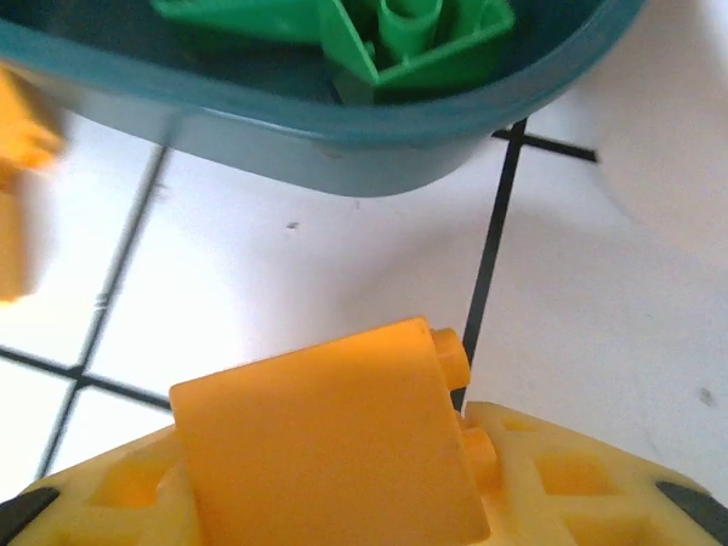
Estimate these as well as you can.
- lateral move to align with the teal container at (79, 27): 0.082 m to the left
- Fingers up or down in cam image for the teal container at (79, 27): up
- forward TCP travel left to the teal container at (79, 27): 0.094 m
